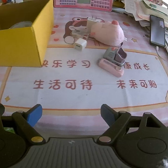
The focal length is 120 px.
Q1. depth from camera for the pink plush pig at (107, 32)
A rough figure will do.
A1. Maybe 12 inches.

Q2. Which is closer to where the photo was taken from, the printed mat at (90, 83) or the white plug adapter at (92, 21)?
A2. That would be the printed mat.

